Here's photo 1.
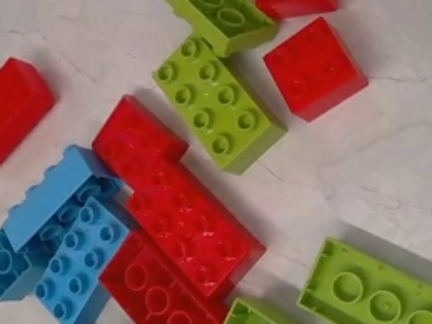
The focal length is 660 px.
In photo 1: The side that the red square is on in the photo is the right.
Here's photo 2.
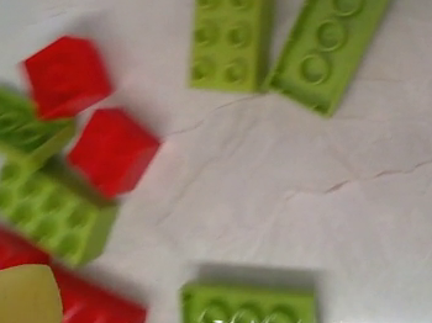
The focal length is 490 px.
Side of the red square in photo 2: left.
